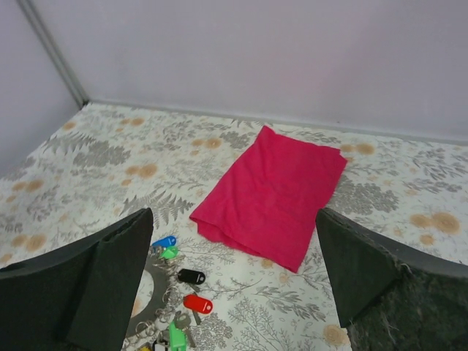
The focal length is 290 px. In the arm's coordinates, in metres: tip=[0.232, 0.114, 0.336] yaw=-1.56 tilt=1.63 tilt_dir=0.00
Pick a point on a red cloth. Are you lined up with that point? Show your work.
Red cloth: pixel (260, 210)
Where the gripper would land, going straight down: below the image
Gap right in the image ≈ 0.006 m
Gap up in the image ≈ 0.240 m
Image right, in the arm's axes = (cos(yaw), sin(yaw)) = (cos(-1.56), sin(-1.56)) = (0.011, -1.000)
Image up, in the arm's axes = (-sin(yaw), cos(yaw)) = (1.000, 0.011)
Move = gap right · image right + gap up · image up = 0.006 · (0.011, -1.000) + 0.240 · (1.000, 0.011) = (0.240, -0.003) m
Goal = tip + move = (0.232, 0.114) + (0.240, -0.003) = (0.472, 0.111) m
Length of the move = √(0.240² + (-0.003)²) = 0.240 m
Lined up (within 0.02 m)? 0.240 ≥ 0.02, so no
